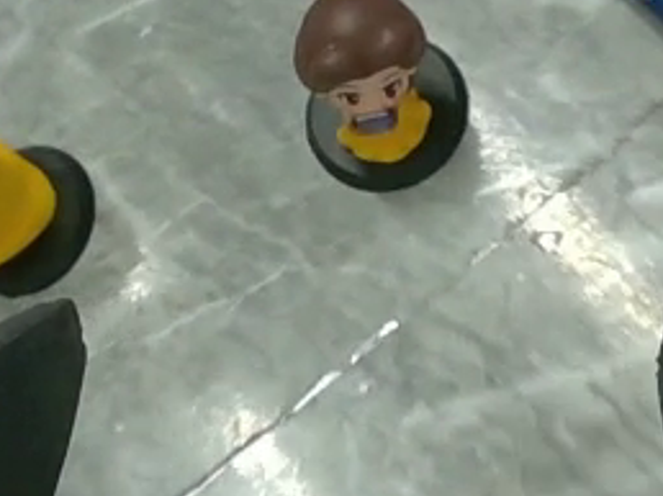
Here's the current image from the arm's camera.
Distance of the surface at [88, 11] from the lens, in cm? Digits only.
32.6
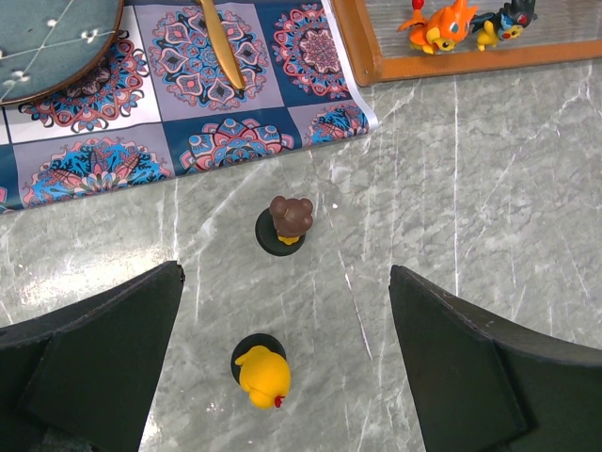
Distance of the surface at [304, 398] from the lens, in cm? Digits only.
31.9
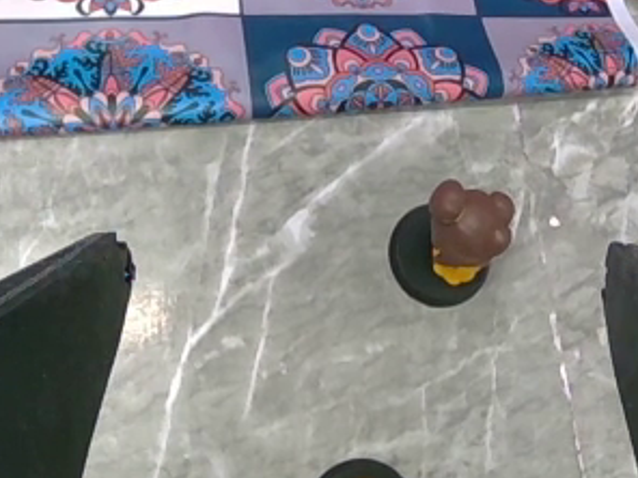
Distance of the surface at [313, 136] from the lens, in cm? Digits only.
38.2
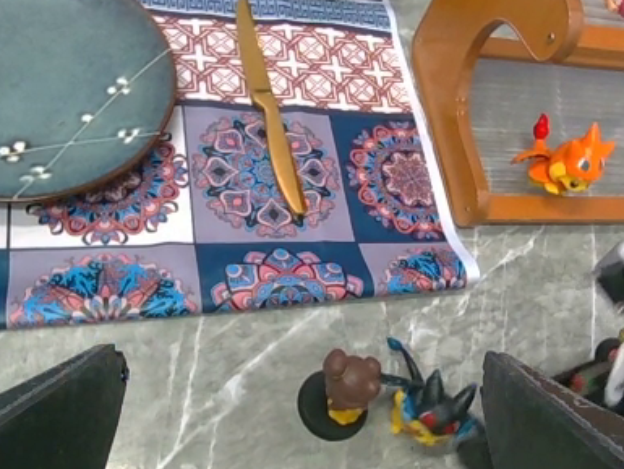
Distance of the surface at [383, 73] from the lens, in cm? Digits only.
55.4
